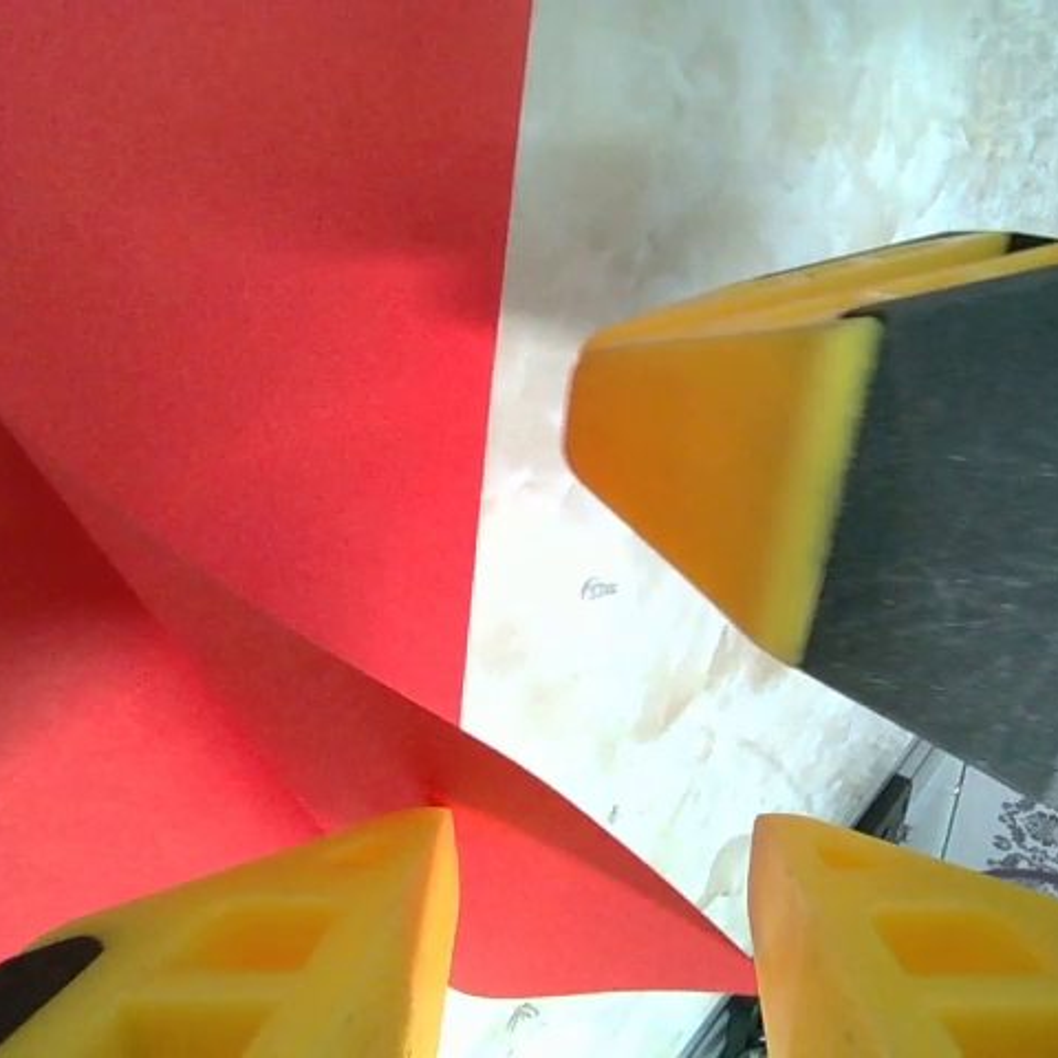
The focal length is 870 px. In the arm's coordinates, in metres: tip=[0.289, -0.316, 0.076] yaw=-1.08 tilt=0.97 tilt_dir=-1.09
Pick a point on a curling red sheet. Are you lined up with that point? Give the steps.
Curling red sheet: at (208, 232)
Going straight down, the gripper lands at: (261, 667)
Offset right in the picture ≈ 0.005 m (as if seen from straight overhead; perspective puts the point's pixel left of the landing spot)
Offset up in the picture ≈ 0.058 m
Picture right, in the arm's axes = (cos(yaw), sin(yaw)) = (cos(-1.08), sin(-1.08)) = (0.471, -0.882)
Picture up, in the arm's axes = (-sin(yaw), cos(yaw)) = (0.882, 0.471)
Move = offset right × picture right + offset up × picture up = 0.005 × (0.471, -0.882) + 0.058 × (0.882, 0.471) = (0.054, 0.023) m
New position = tip + move = (0.289, -0.316) + (0.054, 0.023) = (0.343, -0.293) m
Length of the move = √(0.054² + 0.023²) = 0.059 m
Lined up (within 0.02 m)? 0.059 ≥ 0.02, so no
